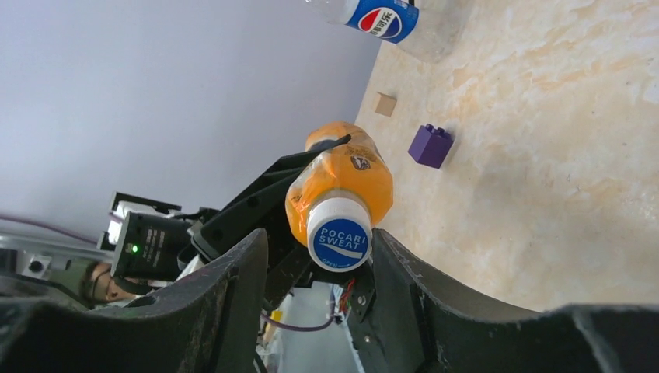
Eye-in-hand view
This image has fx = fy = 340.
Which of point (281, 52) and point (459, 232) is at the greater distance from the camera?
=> point (281, 52)
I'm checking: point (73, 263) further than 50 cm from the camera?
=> yes
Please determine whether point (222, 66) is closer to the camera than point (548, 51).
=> no
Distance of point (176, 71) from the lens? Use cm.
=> 67.3 cm
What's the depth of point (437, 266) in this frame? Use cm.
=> 36.9 cm
